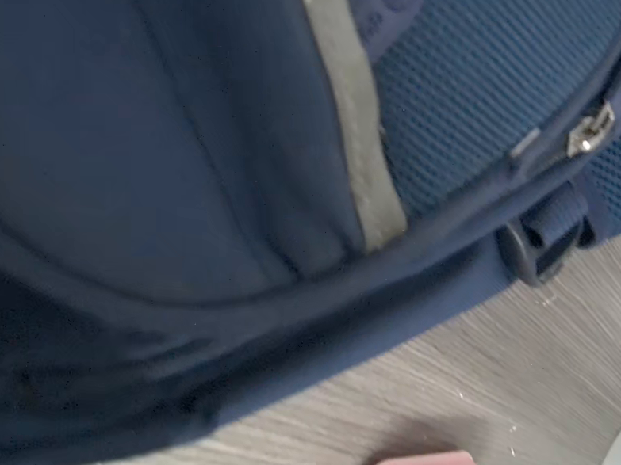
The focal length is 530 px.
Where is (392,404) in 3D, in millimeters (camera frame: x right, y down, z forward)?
(35, 66, 225)

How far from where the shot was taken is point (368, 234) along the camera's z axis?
10.4 cm

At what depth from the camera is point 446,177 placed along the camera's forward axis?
10.6cm

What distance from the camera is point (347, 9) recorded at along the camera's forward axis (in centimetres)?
7.9

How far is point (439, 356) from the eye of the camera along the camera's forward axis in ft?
0.77

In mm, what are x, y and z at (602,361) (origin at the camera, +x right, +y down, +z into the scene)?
(194, 79, 352)

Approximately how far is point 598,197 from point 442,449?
0.14 meters

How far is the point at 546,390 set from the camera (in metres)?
0.31

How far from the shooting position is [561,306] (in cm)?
29.2

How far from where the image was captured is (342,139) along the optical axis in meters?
0.09

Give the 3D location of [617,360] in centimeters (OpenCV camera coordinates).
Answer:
(21.3, 8.2, 36.8)

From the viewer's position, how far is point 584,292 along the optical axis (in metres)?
0.30

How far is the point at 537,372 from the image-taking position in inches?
11.74

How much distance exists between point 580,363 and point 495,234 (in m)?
0.20
